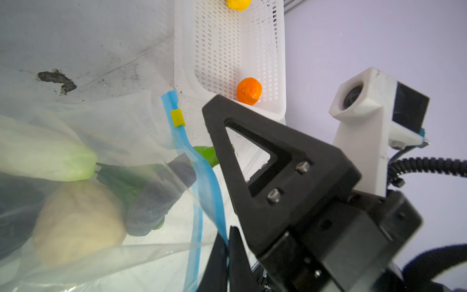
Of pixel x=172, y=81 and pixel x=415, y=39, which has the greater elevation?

pixel x=415, y=39

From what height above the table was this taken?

0.276 metres

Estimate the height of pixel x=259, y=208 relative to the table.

0.227 metres

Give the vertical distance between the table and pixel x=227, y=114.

0.207 metres

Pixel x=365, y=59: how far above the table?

0.232 metres

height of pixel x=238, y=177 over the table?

0.216 metres

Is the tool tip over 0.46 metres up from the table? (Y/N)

N

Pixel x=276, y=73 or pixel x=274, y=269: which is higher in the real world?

pixel x=274, y=269

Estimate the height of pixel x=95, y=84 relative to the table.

0.000 metres

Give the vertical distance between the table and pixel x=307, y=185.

0.246 metres

